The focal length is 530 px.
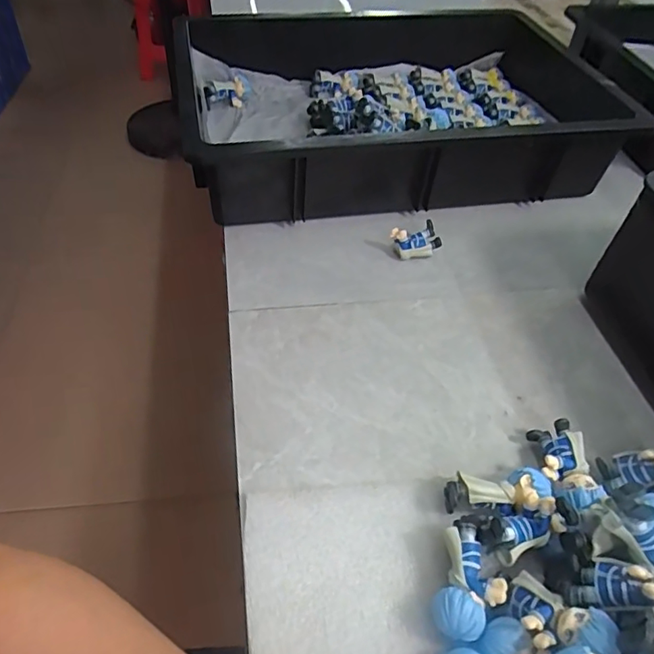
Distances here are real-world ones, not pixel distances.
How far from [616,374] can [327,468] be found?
9.81 inches

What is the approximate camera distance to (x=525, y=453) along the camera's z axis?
37.4 cm

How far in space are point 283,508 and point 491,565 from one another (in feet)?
0.413

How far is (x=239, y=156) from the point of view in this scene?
0.453 m

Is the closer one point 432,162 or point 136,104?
point 432,162

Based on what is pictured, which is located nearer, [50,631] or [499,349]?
[50,631]

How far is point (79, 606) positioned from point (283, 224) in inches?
14.50

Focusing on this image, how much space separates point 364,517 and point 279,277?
0.235 m

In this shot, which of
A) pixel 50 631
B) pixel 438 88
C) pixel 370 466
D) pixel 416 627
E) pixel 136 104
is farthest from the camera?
pixel 136 104

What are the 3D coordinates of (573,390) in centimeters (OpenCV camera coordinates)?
(19.1, 4.9, 41.9)

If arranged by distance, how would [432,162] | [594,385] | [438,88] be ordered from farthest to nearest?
[438,88]
[432,162]
[594,385]

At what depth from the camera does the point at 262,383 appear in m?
0.396

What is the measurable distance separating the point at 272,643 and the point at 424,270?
0.334 m

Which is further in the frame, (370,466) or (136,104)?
(136,104)

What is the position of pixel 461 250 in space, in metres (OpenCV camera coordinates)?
(0.129, -0.074, 0.516)

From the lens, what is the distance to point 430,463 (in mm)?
362

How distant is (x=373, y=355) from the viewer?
42.3cm

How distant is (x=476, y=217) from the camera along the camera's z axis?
56.1 centimetres

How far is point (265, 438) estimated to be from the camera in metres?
0.367

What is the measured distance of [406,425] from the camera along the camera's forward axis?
0.383 meters

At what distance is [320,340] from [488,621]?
0.228 m

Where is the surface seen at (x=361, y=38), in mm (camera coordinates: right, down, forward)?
(46, -389, 721)

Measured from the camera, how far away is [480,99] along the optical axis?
27.00 inches
